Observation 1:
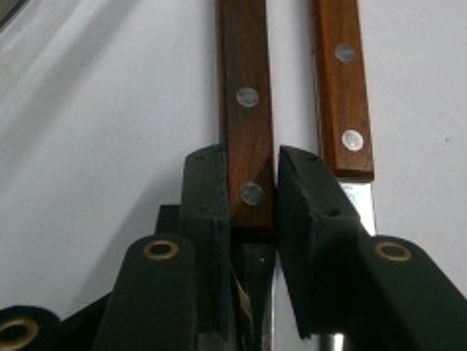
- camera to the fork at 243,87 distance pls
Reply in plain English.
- Its depth is about 9.9 cm.
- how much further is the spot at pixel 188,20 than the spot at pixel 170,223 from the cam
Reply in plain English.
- Just about 5.1 cm.
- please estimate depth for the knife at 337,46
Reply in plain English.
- Depth: 12.4 cm.
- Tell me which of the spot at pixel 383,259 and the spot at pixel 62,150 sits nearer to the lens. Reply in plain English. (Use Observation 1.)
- The spot at pixel 383,259 is in front.
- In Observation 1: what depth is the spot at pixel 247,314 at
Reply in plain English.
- 8.7 cm or so.
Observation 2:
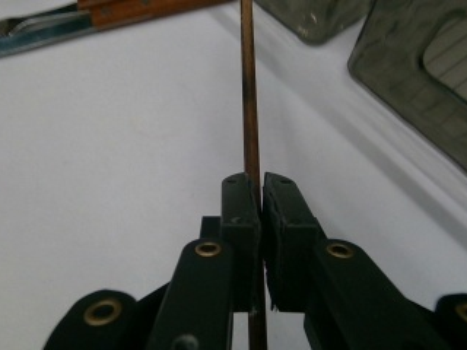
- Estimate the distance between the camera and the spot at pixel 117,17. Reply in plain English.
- 20.3 cm from the camera.
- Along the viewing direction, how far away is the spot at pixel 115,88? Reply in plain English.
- Around 18.8 cm.
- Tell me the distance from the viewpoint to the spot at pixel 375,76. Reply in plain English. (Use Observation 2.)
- Depth: 16.7 cm.
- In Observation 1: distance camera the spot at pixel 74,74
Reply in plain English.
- Depth: 12.0 cm.
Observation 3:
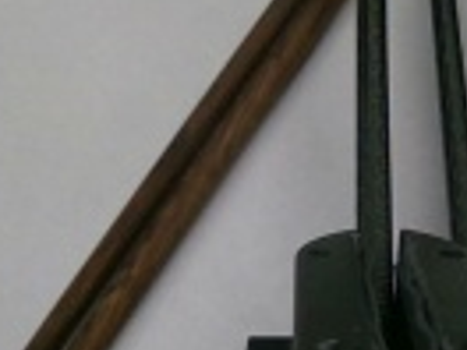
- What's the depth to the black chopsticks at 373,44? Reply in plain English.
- 13.3 cm or so.
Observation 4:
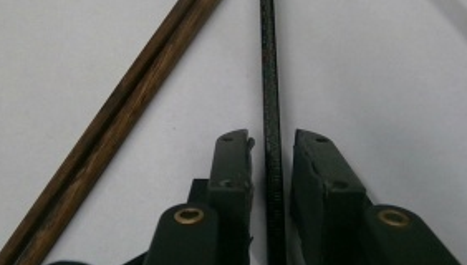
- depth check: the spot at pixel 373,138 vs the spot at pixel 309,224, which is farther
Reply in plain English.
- It's the spot at pixel 373,138.
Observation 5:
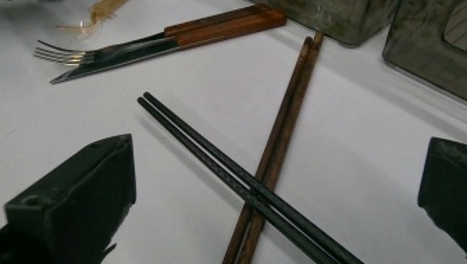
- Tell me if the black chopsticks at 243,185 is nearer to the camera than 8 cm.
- Nope.
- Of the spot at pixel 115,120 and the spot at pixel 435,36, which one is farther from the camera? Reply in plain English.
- The spot at pixel 115,120, it's more distant.
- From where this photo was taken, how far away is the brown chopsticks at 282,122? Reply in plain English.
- It's about 18.6 cm away.
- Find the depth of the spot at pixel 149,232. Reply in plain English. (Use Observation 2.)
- Somewhere near 14.9 cm.
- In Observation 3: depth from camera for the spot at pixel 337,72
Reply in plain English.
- 15.3 cm, roughly.
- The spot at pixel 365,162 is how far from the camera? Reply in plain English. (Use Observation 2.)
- The spot at pixel 365,162 sits about 16.2 cm away.
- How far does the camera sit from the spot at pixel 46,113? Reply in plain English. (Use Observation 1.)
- Roughly 11.5 cm.
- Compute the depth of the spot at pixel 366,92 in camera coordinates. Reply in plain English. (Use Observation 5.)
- That's 19.9 cm.
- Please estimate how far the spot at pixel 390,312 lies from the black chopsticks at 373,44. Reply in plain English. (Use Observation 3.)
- It comes to 5.5 cm.
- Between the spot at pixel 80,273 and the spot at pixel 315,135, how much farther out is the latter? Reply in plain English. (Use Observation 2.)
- Estimated 2.7 cm.
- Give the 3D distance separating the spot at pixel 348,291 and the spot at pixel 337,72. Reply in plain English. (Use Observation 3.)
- About 7.7 cm, straight-line.
